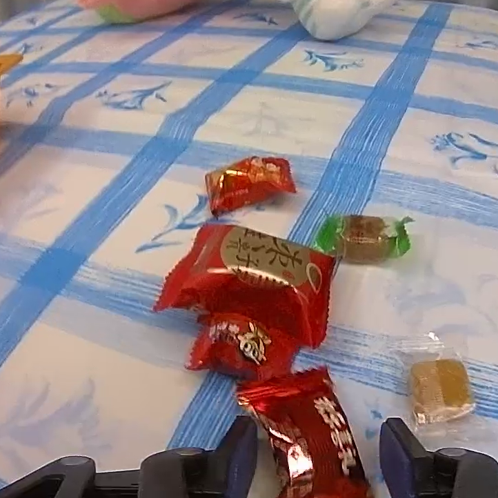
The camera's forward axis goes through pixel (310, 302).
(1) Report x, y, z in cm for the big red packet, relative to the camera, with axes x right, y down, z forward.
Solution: (-2.3, -1.0, 18.7)
